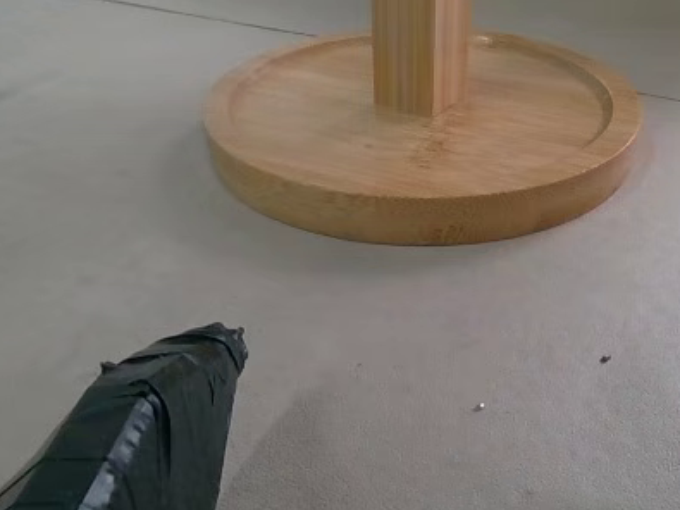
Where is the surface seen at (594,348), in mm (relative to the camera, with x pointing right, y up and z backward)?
(52, -19, -134)

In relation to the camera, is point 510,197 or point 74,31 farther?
point 74,31

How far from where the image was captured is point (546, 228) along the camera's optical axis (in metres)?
0.173

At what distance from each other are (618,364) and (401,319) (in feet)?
0.149

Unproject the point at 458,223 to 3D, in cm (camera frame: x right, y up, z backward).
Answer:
(2.9, 0.8, -16.5)

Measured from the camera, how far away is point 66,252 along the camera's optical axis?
0.173m

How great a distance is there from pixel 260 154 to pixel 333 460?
0.095 m

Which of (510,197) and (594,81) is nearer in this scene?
(510,197)

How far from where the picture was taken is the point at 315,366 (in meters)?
0.135

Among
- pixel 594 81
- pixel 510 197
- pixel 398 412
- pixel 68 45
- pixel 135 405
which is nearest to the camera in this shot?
pixel 135 405

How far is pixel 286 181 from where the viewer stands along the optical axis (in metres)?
0.172

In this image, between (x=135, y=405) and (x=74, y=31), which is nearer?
(x=135, y=405)

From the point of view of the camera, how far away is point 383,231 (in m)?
0.169

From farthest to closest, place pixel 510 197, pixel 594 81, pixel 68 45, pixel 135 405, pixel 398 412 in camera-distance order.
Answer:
1. pixel 68 45
2. pixel 594 81
3. pixel 510 197
4. pixel 398 412
5. pixel 135 405

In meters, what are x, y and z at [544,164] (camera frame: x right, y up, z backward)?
(0.053, 0.023, -0.175)

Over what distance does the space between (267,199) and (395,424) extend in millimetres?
79

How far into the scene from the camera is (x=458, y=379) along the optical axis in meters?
0.129

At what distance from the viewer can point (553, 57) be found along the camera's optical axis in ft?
0.772

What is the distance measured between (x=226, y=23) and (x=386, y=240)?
188mm

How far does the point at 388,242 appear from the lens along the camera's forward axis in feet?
0.560

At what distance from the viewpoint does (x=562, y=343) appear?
5.35 inches

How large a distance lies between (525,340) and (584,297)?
0.069ft

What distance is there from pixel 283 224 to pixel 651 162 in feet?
0.366
